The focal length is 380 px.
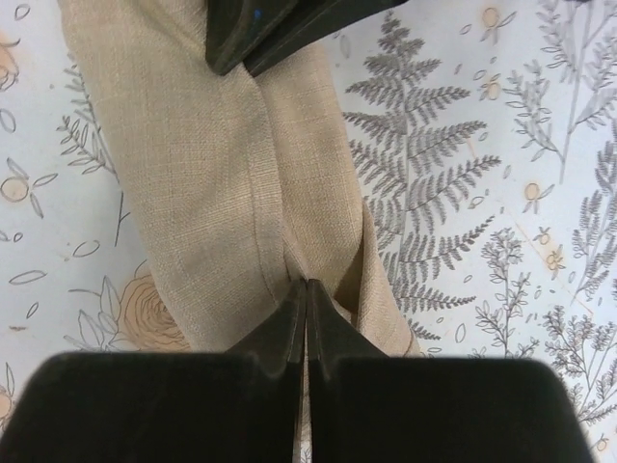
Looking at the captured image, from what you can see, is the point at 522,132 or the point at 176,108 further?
the point at 522,132

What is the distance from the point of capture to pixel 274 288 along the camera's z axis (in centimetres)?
15.1

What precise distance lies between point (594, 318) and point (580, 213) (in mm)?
64

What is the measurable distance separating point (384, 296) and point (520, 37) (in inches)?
5.61

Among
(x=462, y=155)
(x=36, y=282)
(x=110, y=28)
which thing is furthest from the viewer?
(x=462, y=155)

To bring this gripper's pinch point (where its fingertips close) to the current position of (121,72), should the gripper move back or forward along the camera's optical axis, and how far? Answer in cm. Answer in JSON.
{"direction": "back", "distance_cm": 1.9}

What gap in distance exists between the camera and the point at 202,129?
0.135 m

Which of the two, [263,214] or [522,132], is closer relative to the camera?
[263,214]

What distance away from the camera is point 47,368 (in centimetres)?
3.4

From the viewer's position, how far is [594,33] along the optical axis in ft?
0.628

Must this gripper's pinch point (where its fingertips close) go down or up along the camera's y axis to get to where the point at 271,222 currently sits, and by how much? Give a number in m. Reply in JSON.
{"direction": "up", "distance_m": 0.024}

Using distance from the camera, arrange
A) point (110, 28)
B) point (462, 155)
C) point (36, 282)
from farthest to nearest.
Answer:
point (462, 155)
point (36, 282)
point (110, 28)

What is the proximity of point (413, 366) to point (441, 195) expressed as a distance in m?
0.165

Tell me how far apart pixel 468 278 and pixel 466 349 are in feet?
0.129

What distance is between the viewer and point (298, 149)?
0.151 m

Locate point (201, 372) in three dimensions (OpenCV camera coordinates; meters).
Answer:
(-0.009, 0.012, 0.033)

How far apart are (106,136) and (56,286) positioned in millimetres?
66

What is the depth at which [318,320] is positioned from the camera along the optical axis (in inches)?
3.77

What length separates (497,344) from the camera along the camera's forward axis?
20.5cm

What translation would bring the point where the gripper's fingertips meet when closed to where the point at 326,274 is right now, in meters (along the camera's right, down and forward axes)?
(0.009, -0.003, 0.010)

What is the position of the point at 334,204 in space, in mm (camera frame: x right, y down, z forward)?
(10, -12, 154)

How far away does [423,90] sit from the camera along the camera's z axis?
0.575 ft

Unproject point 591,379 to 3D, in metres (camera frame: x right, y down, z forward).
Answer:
(0.170, 0.086, 0.225)

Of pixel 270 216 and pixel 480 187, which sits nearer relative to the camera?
pixel 270 216

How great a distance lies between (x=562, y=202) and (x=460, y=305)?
79 mm

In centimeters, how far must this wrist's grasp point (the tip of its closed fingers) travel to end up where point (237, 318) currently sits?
2.9

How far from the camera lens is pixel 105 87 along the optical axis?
0.431ft
